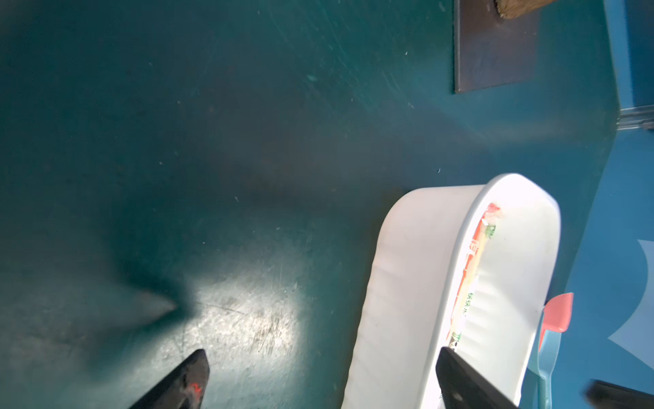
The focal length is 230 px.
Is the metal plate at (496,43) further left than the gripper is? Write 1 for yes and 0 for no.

0

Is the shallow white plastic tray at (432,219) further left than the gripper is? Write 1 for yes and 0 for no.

0

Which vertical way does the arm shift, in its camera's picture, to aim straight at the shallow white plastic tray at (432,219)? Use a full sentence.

Going by the hand-eye camera, the hand must shift toward the shallow white plastic tray at (432,219) up.

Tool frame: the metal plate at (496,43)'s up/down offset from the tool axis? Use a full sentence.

The vertical component of the metal plate at (496,43)'s offset from the gripper axis, in the wrist image, is 0.121m up.

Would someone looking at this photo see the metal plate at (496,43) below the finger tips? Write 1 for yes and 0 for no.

0.

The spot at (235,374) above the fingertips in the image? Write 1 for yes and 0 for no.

0.

